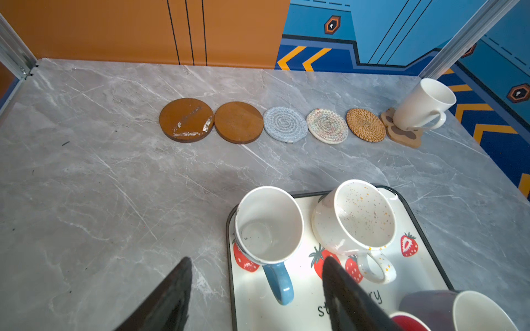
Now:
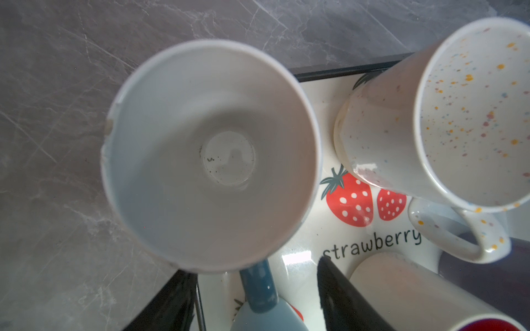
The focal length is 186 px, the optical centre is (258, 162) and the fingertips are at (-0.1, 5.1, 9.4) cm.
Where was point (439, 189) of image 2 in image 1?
[353, 240]
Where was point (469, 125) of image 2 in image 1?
[371, 218]
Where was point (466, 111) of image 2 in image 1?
[367, 212]
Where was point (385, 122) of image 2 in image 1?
[328, 213]
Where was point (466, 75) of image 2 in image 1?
[359, 197]
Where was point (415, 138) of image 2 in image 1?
[337, 219]
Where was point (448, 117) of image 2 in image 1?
[363, 215]
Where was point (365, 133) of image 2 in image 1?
[323, 220]
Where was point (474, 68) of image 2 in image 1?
[360, 194]
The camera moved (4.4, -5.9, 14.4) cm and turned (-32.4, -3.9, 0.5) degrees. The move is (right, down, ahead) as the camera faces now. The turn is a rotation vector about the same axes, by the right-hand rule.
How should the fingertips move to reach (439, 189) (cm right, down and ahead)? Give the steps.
In image 1: (353, 240)
Lens distortion: small
Without the rotation = (353, 240) rotated by (32.4, 3.9, -0.5) degrees = (363, 130)
Disparity in x = 363 - 439 = -76 px
Pixels from centre = 363 - 258 = 105 px
Depth = (focal length * move right - pixels from centre * move ahead) / disparity = (186 * 4.4 - 105 * 14.4) / (-76) = (818.4 - 1512) / (-76) = -693.6 / (-76) = 9.1 cm
Right of the camera = (x - centre x) * depth / focal length = (439 - 258) * 9.1 / 186 = 8.9 cm
Down from the camera = (y - centre y) * depth / focal length = (189 - 162) * 9.1 / 186 = 1.3 cm
From the fingertips = (right, down, depth) - fingertips = (8.9, 1.3, 9.1) - (-0.1, 5.1, 9.4) = (9.0, -3.8, -0.3) cm
Between the fingers? no
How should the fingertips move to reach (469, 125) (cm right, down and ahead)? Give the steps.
In image 1: (371, 218)
Lens distortion: small
Without the rotation = (371, 218) rotated by (32.4, 3.9, -0.5) degrees = (389, 109)
Disparity in x = 389 - 469 = -80 px
Pixels from centre = 389 - 258 = 131 px
Depth = (focal length * move right - pixels from centre * move ahead) / disparity = (186 * 4.4 - 131 * 14.4) / (-80) = (818.4 - 1886.4) / (-80) = -1068 / (-80) = 13.3 cm
Right of the camera ≈ 15.2 cm
Down from the camera ≈ -2.5 cm
From the fingertips = (right, down, depth) - fingertips = (15.2, -2.5, 13.3) - (-0.1, 5.1, 9.4) = (15.3, -7.6, 3.9) cm
Between the fingers? no
